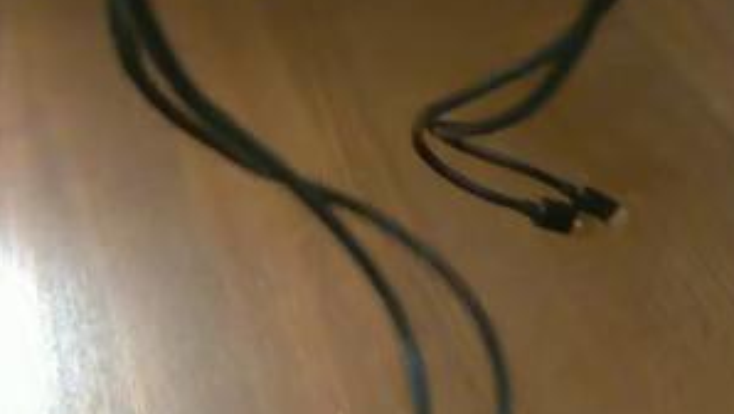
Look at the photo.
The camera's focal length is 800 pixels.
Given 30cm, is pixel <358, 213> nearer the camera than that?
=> No
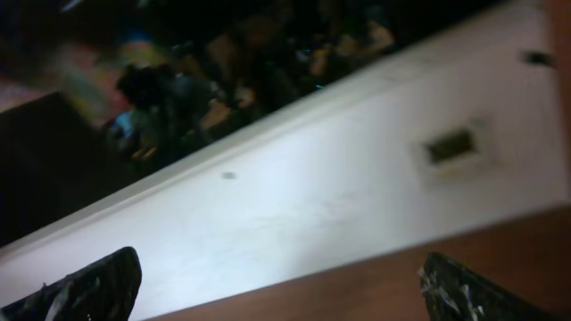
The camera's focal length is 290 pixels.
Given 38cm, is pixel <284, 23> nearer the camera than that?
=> No
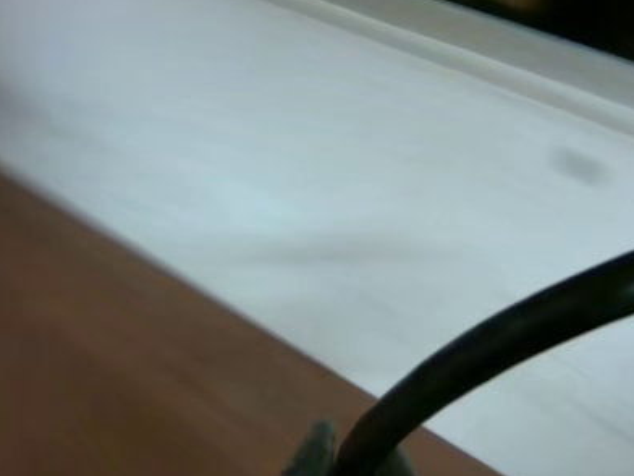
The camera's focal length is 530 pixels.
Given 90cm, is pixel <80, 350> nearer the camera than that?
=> Yes
